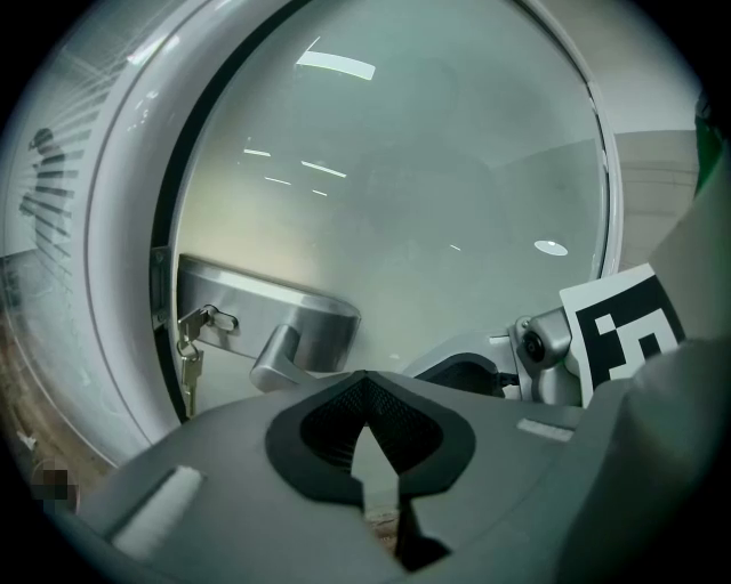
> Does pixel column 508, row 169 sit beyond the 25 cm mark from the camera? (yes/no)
No.
